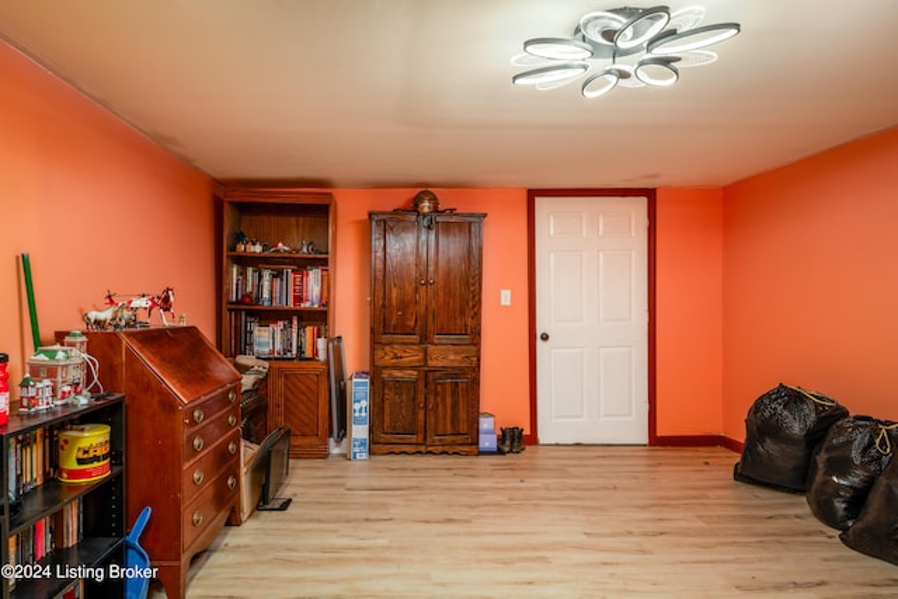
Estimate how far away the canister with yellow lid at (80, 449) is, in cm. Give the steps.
Opposite edges: (83, 424), (83, 483)
Physical span ≈ 21.9 cm
Span in pixels = 483 - 424 = 59 px
Focal length ≈ 470 px
Distance from the camera = focal length · physical span / span in pixels = 470 · 21.9 / 59 = 174.5 cm
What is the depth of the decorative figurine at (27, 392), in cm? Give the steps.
Opposite edges: (27, 373), (28, 411)
Physical span ≈ 13.3 cm
Span in pixels = √((28 - 27)² + (411 - 373)²) = 38 px
Distance from the camera = focal length · physical span / span in pixels = 470 · 13.3 / 38 = 164.5 cm
